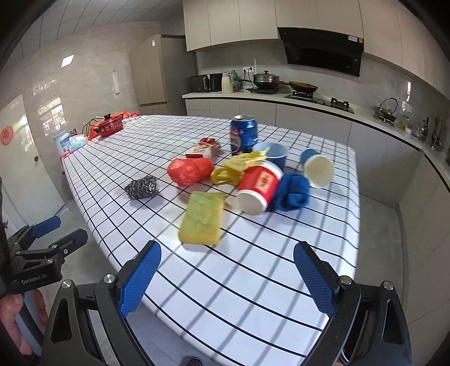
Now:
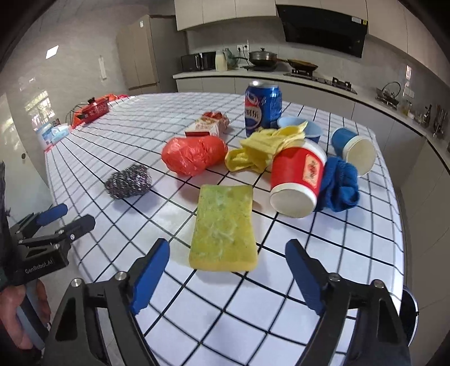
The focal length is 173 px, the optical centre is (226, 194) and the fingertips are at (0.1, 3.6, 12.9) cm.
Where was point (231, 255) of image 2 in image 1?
[203, 232]
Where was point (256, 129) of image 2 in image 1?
[237, 153]
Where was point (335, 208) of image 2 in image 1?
[284, 209]
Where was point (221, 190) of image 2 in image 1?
[204, 194]
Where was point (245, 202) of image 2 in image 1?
[218, 202]
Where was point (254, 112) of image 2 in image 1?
[235, 140]
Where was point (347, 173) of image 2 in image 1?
[298, 184]
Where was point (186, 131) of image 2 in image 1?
[187, 153]
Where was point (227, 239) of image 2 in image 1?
[202, 223]
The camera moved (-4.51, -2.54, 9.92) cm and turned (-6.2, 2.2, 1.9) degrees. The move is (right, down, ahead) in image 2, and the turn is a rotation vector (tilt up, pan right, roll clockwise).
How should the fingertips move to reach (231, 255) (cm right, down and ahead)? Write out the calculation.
Same point in image 1: (203, 232)
Lens distortion: small
With the camera's turn undone = (203, 232) rotated by (6.2, -2.2, -1.9) degrees = (198, 214)
Shift in y = 214 - 255 = -41 px
Pixels from centre = 214 - 194 = 20 px
Depth = (focal length · move down - pixels from centre · move ahead) / shift = (173 · (-2.54) - 20 · 9.92) / (-41) = (-439.42 - 198.4) / (-41) = -637.82 / (-41) = 15.6 cm
Right of the camera ≈ 0.5 cm
Down from the camera ≈ 5.7 cm
Offset = (right, down, depth) - fingertips = (0.5, 5.7, 15.6) - (0.1, 3.6, 12.9) = (0.4, 2.1, 2.7) cm
Would closing now pinch that exact spot? no
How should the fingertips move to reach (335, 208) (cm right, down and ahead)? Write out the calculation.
Same point in image 1: (284, 209)
Lens distortion: too large to triangulate
Depth by eye ≈ 17.6 cm
Right of the camera ≈ 12.9 cm
Down from the camera ≈ 1.7 cm
Offset = (right, down, depth) - fingertips = (12.9, 1.7, 17.6) - (0.1, 3.6, 12.9) = (12.8, -1.9, 4.7) cm
Would closing now pinch that exact spot? no
